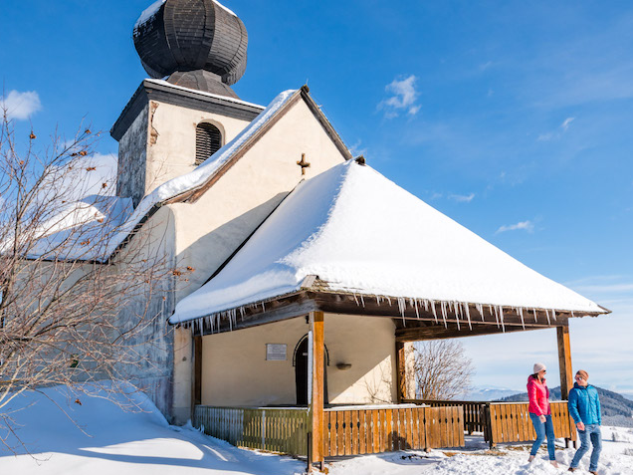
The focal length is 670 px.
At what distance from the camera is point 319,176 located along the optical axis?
1548cm

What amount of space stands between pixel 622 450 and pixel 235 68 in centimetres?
1657

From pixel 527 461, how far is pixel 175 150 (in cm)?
1471

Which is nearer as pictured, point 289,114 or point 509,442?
point 509,442

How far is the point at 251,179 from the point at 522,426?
8.20m

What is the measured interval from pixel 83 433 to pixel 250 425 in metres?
2.91

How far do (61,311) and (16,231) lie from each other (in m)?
0.75

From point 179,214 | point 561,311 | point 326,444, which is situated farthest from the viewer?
point 179,214

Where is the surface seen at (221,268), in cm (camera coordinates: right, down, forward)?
(-207, 68, 1482)

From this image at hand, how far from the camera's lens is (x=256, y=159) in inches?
638

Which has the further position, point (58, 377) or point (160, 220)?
point (160, 220)

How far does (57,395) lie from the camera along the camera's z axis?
14.4 metres

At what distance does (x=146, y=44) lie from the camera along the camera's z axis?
882 inches

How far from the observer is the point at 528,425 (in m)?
12.2

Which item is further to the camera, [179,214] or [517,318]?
[179,214]

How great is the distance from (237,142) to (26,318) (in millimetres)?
11391

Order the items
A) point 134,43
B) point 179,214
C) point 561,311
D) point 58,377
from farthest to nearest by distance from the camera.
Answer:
point 134,43, point 179,214, point 561,311, point 58,377

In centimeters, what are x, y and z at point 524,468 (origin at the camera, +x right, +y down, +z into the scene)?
(265, 295, 835)

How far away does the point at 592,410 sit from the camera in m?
9.11

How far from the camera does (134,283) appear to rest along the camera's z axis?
282 inches

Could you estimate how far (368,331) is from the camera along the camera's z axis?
53.9 ft

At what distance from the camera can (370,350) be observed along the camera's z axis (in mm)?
16388

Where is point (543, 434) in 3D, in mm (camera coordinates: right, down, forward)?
(3515, 3048, 10094)
